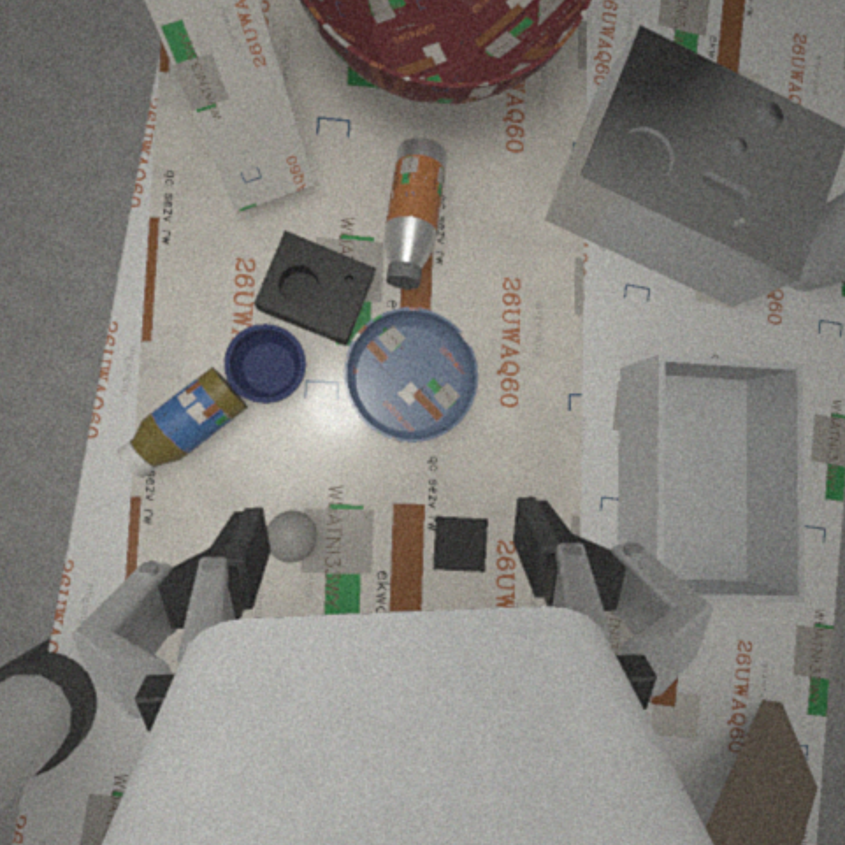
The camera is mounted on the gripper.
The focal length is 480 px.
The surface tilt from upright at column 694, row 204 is 90°.
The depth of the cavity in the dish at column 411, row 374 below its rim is 0.8 inches.
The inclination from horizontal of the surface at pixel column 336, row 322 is 0°.
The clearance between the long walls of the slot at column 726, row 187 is 0.5 inches.
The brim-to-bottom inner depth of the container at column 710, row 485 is 2.1 inches.
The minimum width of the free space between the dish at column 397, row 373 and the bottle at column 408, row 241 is 0.8 inches.
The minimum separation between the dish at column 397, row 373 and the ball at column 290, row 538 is 3.6 inches.
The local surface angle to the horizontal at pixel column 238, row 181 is 45°.
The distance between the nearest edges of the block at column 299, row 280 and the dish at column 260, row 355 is 0.4 inches.
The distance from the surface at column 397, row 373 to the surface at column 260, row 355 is 4.8 inches.
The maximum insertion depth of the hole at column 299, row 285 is 0.7 inches.
